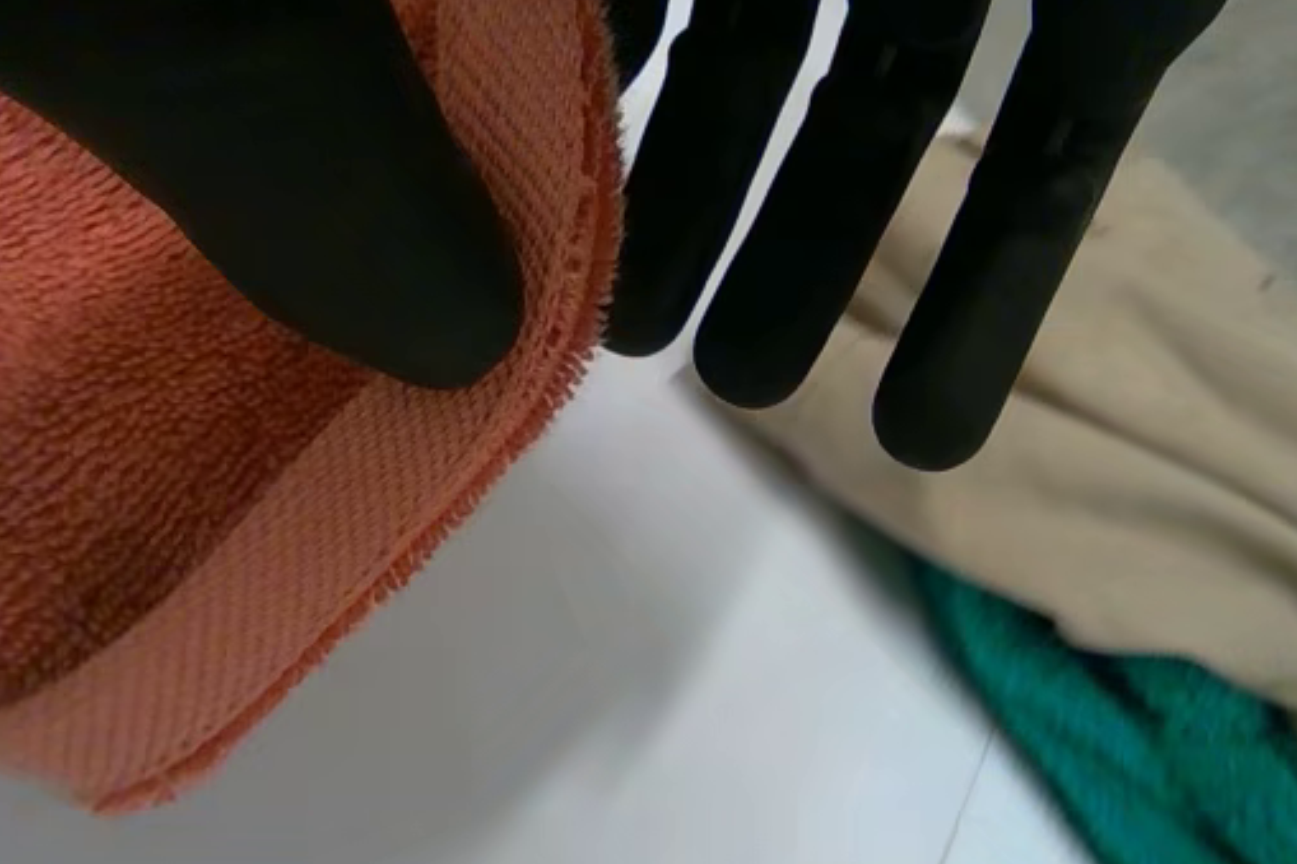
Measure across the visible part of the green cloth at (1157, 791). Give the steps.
Physical size ≈ 5.8 cm
Edges: (1092, 854), (1254, 699)
Size in pixels = √((1254 − 1092)² + (854 − 699)²) = 224 px
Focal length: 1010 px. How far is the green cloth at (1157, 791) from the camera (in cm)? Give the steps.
Depth = focal length × physical size / size in pixels = 1010 × 5.8 / 224 = 26.2 cm
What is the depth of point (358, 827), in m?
0.169
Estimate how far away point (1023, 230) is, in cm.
12.9
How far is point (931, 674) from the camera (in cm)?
26.3
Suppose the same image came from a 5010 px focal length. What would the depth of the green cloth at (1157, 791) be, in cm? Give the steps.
Depth = focal length × physical size / size in pixels = 5010 × 5.8 / 224 = 129.7 cm
